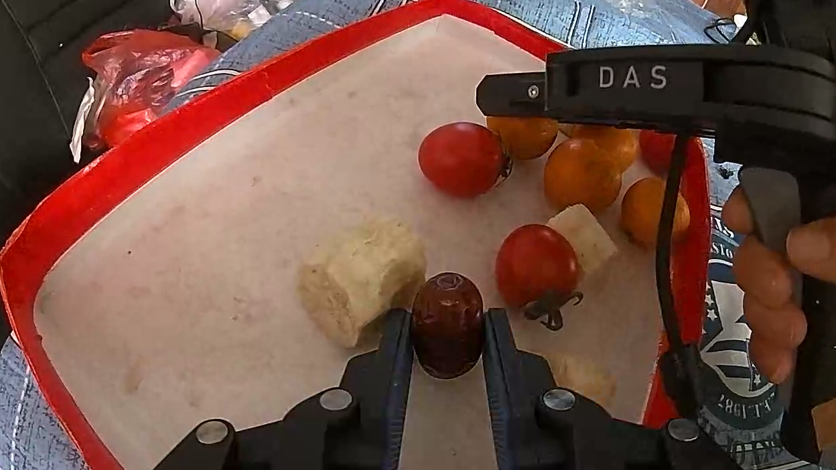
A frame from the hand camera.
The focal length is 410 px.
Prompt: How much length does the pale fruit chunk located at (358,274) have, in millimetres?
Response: 41mm

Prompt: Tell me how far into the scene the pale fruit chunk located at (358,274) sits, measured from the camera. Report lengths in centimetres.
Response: 11.1cm

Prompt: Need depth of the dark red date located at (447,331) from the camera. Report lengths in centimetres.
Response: 10.9cm

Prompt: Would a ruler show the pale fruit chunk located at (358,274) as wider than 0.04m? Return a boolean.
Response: false

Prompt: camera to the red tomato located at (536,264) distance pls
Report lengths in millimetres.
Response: 131mm

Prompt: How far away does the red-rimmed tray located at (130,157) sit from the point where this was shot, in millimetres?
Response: 116mm

